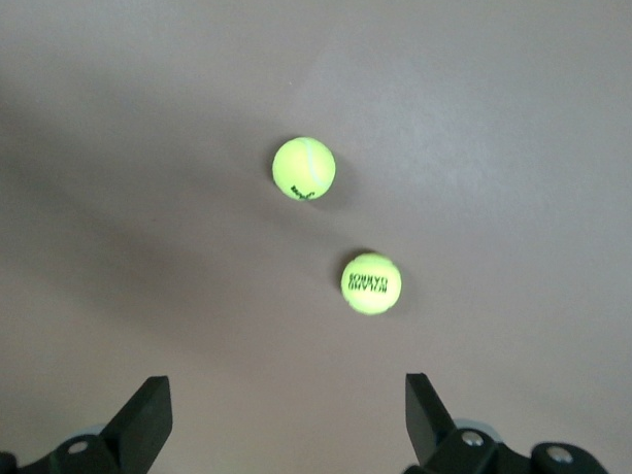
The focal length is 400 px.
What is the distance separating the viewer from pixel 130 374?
21.79 inches

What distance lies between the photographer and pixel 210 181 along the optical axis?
0.478 metres

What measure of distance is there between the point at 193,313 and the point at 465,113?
411mm

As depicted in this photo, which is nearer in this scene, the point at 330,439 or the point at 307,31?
the point at 307,31

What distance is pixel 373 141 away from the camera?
0.452 meters

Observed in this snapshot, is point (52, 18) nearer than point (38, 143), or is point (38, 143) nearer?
point (52, 18)

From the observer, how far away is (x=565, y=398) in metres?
0.509

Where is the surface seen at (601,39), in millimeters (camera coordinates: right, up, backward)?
(295, 204, -409)

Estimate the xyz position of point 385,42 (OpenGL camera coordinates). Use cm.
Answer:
(7.4, 20.9, -42.6)

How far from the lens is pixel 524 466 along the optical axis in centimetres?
10.0

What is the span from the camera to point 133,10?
438mm

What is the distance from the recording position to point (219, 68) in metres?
0.446

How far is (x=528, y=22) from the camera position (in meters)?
0.410

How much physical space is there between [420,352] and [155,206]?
0.381 m

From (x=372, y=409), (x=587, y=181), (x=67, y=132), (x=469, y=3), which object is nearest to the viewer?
(x=469, y=3)

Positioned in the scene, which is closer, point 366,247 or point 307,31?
point 307,31

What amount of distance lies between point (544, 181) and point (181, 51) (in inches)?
17.09

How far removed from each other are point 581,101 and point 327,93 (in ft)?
0.898

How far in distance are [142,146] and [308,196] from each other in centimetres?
21.5

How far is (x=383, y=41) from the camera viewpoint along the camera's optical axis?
426 millimetres

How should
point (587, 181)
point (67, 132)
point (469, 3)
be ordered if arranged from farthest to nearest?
point (67, 132)
point (587, 181)
point (469, 3)

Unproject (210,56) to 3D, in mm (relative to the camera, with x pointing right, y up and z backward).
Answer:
(-118, 202, -443)

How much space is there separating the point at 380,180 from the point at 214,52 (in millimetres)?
236
